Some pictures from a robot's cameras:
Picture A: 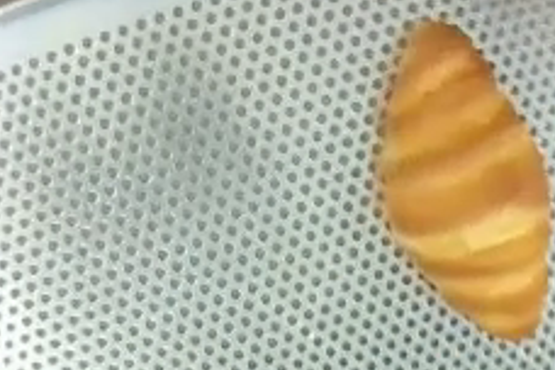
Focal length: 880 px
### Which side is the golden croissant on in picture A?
Right.

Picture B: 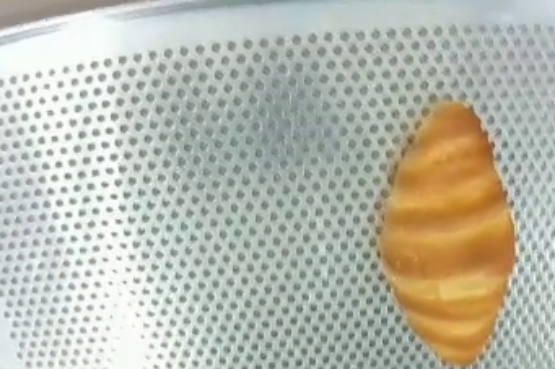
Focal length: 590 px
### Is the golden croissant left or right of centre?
Right.

